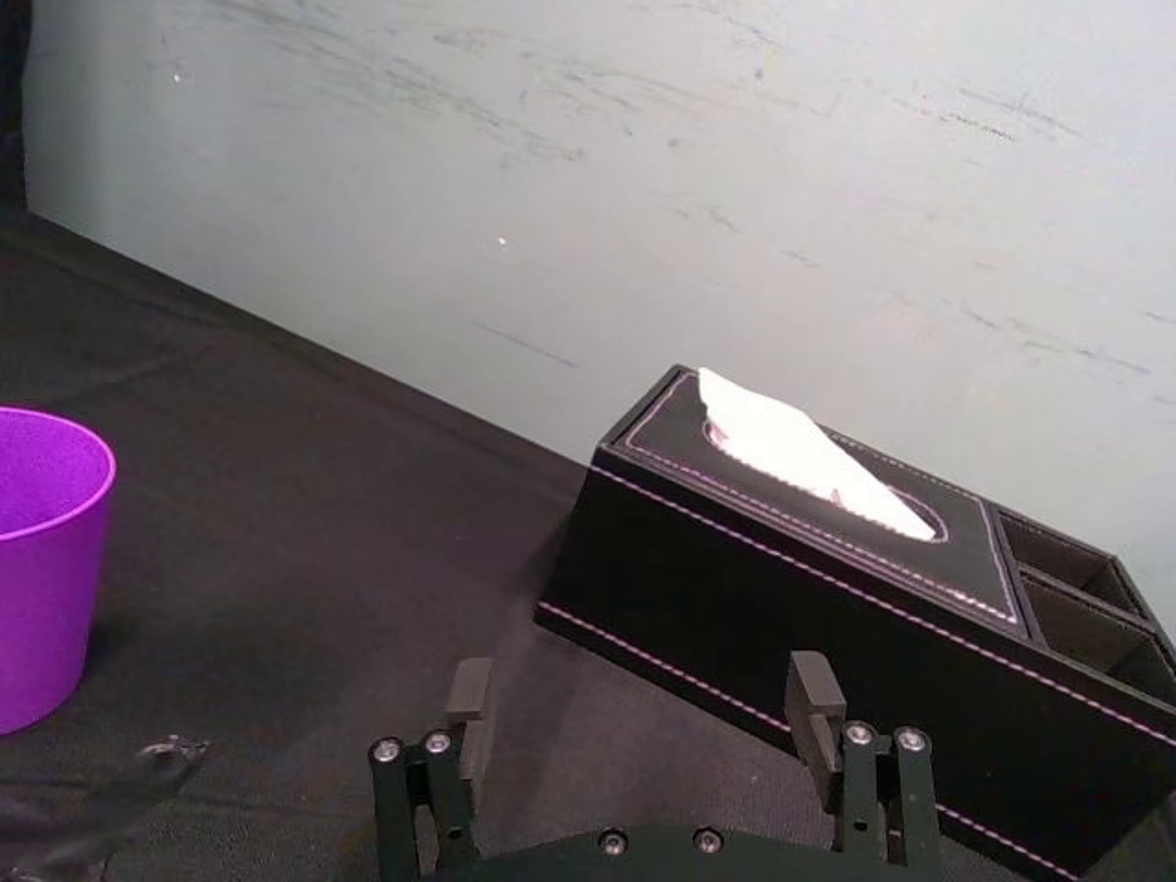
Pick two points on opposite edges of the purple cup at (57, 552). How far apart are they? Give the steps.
Physical size ~ 8.9 cm
Opposite edges: (57, 418), (57, 706)
Apparent size = 706 - 418 = 288 px
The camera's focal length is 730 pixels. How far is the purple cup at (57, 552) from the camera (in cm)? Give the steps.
Distance = focal length * physical size / apparent size = 730 * 8.9 / 288 = 22.6 cm
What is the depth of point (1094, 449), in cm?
59.5
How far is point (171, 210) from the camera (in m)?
0.816
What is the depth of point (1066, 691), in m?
0.249
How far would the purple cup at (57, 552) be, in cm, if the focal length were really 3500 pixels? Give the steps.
Distance = focal length * physical size / apparent size = 3500 * 8.9 / 288 = 108.2 cm
